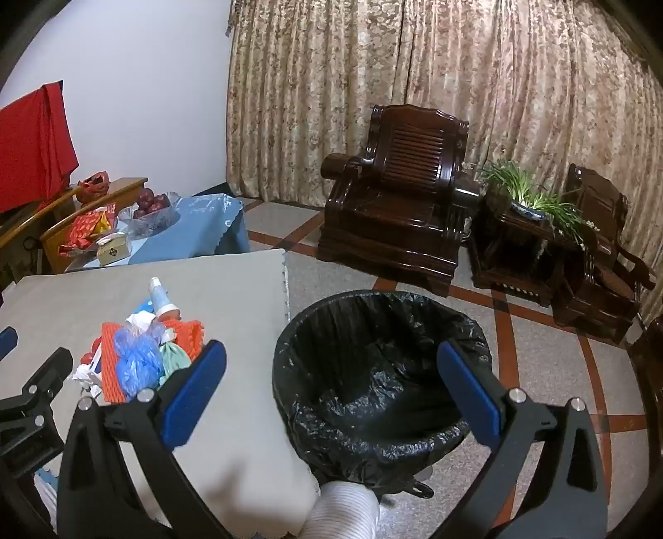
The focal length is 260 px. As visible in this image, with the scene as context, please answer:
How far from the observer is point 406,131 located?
5.030ft

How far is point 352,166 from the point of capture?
1294 mm

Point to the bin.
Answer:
(373, 373)

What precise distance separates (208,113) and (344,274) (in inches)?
80.78

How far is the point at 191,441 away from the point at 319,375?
0.840ft

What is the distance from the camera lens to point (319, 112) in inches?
72.97

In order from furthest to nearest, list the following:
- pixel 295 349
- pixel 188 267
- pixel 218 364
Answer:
pixel 188 267, pixel 295 349, pixel 218 364

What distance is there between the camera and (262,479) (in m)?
0.225

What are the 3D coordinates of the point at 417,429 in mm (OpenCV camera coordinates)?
(143, 266, 350)

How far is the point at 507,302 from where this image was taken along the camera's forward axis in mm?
1264

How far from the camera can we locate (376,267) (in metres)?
1.518

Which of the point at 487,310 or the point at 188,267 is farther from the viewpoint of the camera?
the point at 487,310

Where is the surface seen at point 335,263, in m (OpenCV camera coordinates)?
(0.019, -0.047, 1.529)

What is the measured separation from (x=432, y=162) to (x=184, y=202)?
5.008ft

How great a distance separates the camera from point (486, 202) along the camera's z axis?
140.7 centimetres

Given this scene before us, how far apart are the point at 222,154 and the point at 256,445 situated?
8.937 ft

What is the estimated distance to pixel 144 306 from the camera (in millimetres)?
438

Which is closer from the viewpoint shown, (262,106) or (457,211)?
(457,211)
